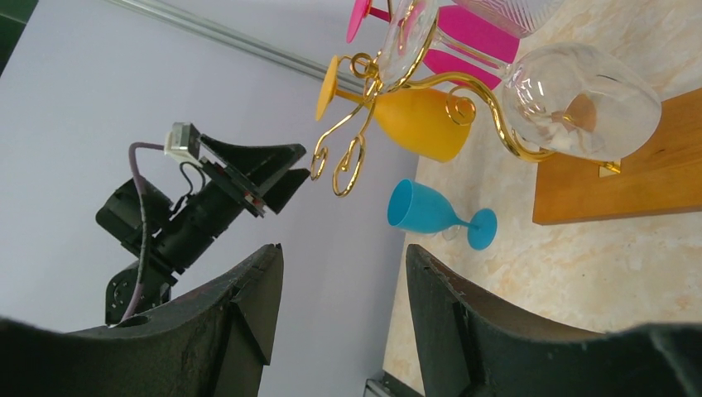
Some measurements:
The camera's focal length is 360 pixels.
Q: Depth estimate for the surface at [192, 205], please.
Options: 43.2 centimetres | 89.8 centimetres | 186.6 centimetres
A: 43.2 centimetres
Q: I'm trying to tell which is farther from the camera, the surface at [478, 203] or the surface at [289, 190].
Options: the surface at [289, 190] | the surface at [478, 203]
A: the surface at [478, 203]
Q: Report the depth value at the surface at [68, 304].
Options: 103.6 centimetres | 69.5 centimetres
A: 69.5 centimetres
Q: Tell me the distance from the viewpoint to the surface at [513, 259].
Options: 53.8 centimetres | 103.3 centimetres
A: 53.8 centimetres
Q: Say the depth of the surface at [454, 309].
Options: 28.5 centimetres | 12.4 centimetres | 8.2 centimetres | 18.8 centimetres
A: 8.2 centimetres
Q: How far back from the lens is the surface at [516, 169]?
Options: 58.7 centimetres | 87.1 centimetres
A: 58.7 centimetres
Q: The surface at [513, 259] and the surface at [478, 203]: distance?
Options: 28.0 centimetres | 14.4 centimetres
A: 14.4 centimetres
